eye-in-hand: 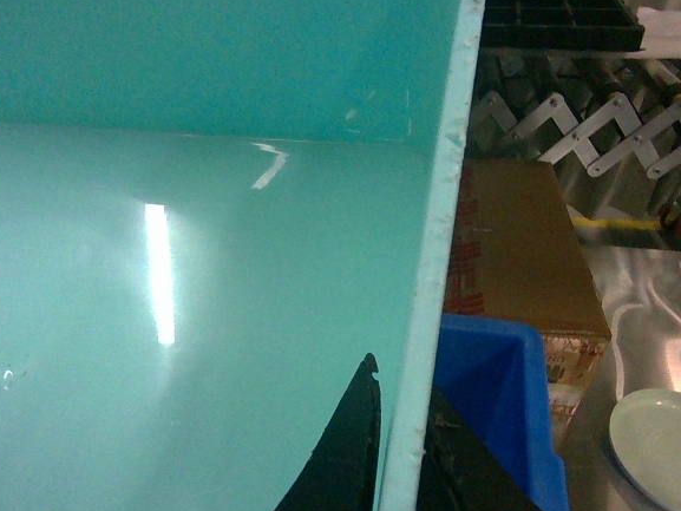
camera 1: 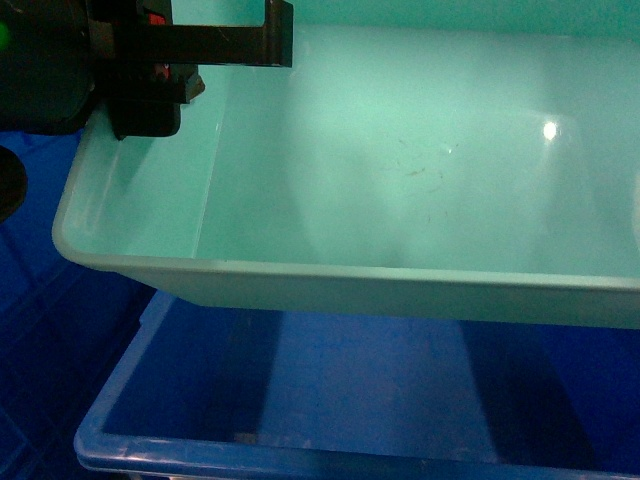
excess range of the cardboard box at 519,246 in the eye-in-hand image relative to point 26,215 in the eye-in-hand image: 55.2 centimeters.
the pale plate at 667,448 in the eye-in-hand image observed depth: 64.2 centimeters.
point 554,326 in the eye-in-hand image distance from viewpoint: 61.4 centimeters.
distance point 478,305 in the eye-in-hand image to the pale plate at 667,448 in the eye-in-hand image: 33.2 centimeters.
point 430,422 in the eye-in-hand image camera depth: 7.5 centimeters.
